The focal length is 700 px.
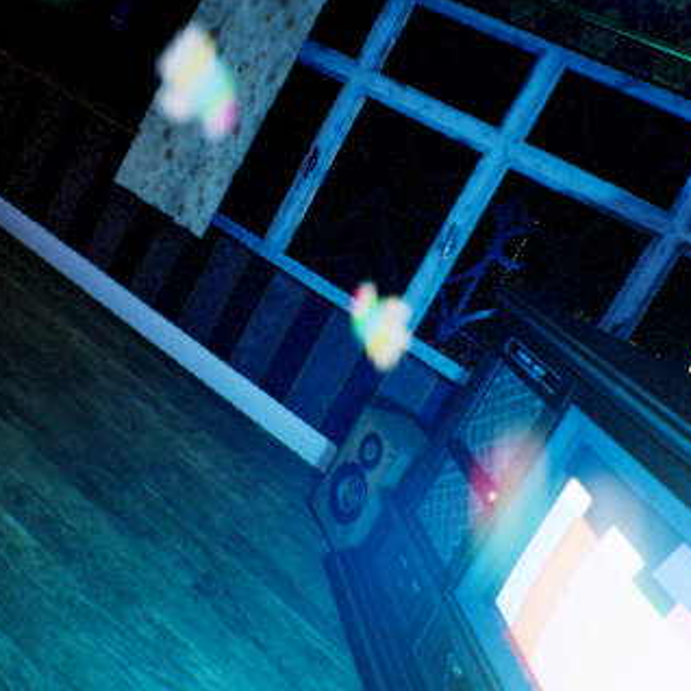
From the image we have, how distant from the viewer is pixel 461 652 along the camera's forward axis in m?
2.39

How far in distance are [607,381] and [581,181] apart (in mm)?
1507

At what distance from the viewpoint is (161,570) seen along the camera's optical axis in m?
2.58

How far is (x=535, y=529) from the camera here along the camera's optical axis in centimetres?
247

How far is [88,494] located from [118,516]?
143mm

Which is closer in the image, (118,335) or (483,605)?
(483,605)

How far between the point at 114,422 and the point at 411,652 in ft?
5.08

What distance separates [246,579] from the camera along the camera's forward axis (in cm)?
279

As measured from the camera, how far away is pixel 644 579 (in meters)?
2.02

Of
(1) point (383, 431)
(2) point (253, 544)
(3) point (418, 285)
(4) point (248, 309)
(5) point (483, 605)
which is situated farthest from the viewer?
(4) point (248, 309)

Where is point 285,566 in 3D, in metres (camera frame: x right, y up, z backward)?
(-0.25, -0.85, -2.99)

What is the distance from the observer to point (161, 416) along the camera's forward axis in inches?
136

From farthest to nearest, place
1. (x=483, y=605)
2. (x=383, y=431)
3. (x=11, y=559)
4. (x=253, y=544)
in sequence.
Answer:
(x=383, y=431)
(x=253, y=544)
(x=483, y=605)
(x=11, y=559)

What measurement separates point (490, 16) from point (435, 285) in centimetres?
141

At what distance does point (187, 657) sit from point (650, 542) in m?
1.40

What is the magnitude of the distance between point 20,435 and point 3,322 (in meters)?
0.91

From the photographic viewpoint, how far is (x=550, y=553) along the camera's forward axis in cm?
235

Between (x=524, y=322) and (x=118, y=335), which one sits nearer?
(x=524, y=322)

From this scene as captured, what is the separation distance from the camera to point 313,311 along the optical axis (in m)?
3.77

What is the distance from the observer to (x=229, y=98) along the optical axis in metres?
3.69

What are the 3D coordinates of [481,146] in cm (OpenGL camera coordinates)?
(69, 103, -349)

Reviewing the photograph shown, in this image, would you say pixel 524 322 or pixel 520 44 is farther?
pixel 520 44

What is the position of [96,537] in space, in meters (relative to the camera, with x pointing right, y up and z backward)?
(-0.88, -0.65, -2.53)
